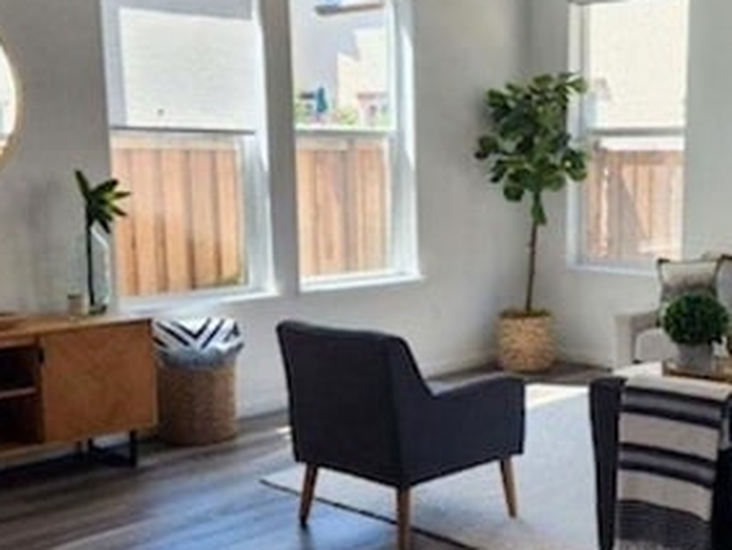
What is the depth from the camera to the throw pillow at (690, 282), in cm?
585.9
